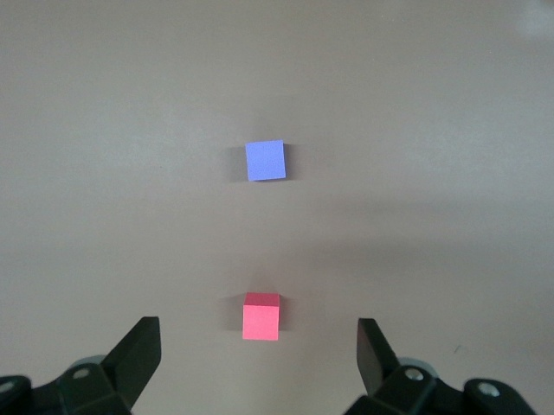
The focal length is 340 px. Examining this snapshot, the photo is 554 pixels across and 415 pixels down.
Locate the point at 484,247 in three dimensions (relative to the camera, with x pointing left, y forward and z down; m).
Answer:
(-0.379, 0.617, 0.068)

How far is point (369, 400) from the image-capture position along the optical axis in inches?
3.40

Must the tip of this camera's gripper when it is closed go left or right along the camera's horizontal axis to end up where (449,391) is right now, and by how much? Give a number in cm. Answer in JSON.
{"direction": "right", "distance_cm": 6.4}

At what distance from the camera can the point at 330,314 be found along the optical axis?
63.0 cm

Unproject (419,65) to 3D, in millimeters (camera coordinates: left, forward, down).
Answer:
(-242, 577, -253)

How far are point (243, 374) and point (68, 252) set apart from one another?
0.399 metres

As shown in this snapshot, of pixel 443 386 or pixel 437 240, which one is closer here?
pixel 443 386

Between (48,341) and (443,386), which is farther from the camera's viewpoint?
(48,341)

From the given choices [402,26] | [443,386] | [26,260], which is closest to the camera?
[443,386]

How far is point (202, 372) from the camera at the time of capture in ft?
2.107

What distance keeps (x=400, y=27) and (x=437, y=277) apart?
45.2 centimetres

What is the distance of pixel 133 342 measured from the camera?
4.95 inches

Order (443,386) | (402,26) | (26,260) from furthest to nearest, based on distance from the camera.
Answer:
(26,260) > (402,26) > (443,386)

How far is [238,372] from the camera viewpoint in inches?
25.31

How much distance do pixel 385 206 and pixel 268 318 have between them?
287 mm

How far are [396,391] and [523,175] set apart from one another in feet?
2.160

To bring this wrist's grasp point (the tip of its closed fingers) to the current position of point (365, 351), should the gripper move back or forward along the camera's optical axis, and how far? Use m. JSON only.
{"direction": "back", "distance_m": 0.026}

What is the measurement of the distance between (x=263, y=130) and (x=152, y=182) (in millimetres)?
218

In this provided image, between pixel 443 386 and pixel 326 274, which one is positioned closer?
pixel 443 386

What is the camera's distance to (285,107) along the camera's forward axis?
0.584 metres

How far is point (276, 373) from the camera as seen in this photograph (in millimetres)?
644

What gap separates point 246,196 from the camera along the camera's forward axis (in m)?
0.602

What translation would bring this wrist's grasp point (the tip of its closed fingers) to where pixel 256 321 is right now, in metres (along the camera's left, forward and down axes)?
(0.029, 0.405, 0.125)

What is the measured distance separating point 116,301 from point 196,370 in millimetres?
201

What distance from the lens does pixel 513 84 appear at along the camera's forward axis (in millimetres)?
582

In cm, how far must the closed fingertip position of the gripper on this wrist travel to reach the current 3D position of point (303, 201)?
45.0

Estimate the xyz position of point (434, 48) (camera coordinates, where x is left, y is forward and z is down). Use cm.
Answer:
(-26.8, 57.3, -28.0)
